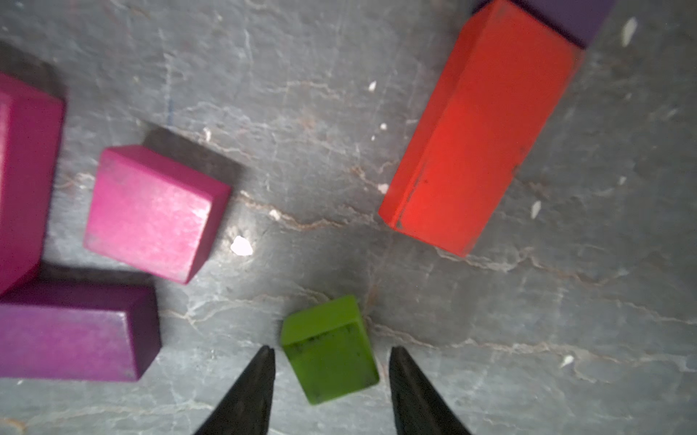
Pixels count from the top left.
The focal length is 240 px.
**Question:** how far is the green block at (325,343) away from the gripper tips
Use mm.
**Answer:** The gap is 14 mm.

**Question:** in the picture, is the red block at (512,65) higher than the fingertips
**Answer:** Yes.

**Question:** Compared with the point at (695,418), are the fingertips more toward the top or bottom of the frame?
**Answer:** The fingertips are nearer the top of the frame than the point at (695,418).

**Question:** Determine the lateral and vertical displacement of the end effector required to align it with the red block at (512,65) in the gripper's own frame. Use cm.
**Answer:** You'd move 4.5 cm to the right and 9.3 cm up.

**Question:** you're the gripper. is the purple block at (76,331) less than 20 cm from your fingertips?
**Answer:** Yes

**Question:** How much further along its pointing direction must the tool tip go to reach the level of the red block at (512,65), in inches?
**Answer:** About 0.4 in, forward only.

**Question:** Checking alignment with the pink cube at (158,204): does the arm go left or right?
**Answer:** Hmm, left.

